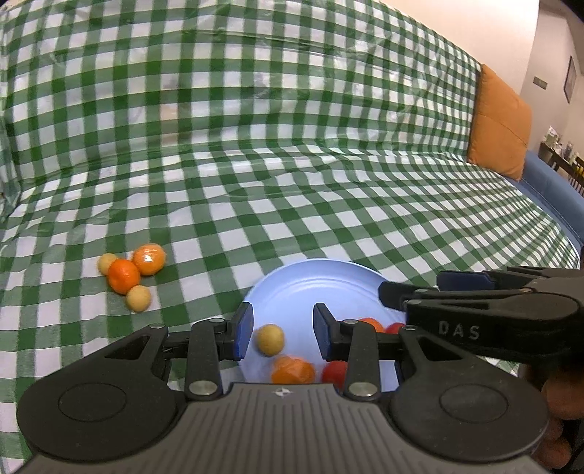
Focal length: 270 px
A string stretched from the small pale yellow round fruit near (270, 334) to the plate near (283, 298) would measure 57 millimetres.
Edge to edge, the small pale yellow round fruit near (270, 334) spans 26 millimetres.
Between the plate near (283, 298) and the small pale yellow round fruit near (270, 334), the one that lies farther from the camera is the plate.
